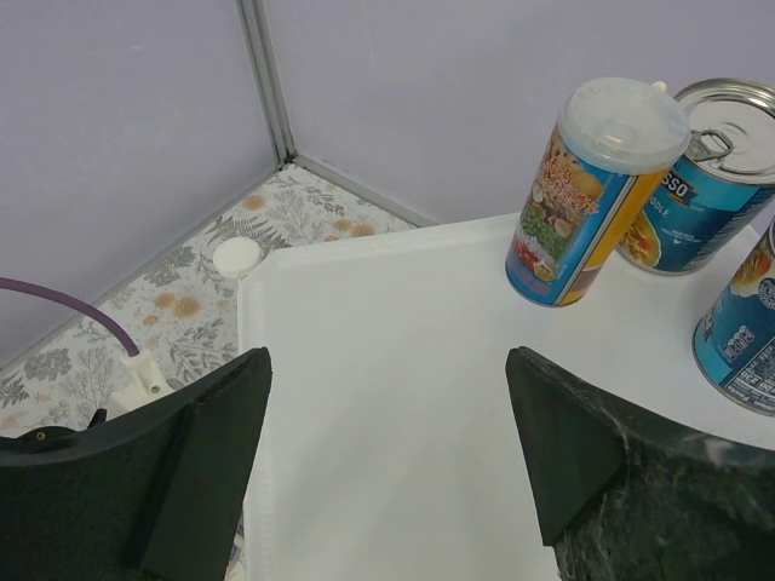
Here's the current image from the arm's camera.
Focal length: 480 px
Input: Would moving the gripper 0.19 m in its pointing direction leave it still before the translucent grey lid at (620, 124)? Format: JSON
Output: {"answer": false}
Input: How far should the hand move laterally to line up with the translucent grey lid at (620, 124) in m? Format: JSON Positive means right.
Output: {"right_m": 0.117}
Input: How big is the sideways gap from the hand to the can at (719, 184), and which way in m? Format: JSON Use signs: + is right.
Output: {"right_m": 0.195}
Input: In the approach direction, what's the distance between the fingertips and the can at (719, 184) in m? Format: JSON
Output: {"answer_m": 0.149}
